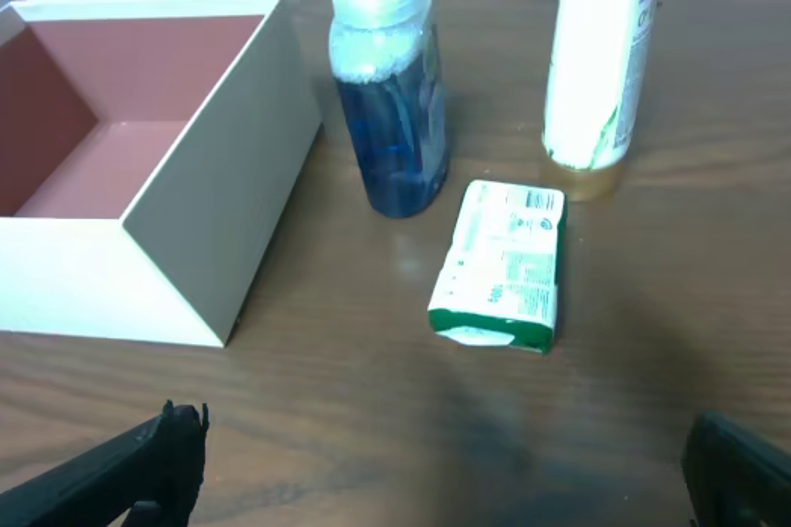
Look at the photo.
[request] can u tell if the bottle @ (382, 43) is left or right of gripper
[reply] left
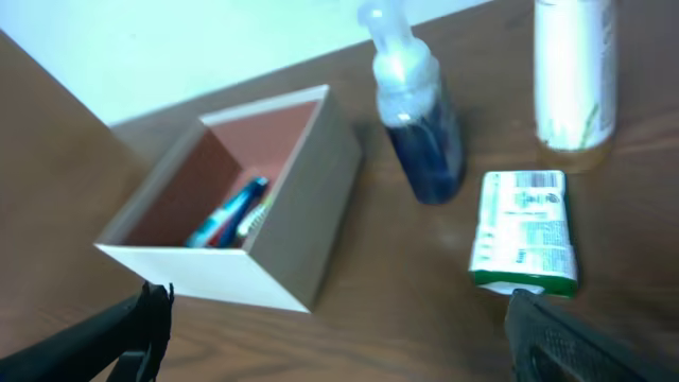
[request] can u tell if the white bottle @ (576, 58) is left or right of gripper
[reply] right
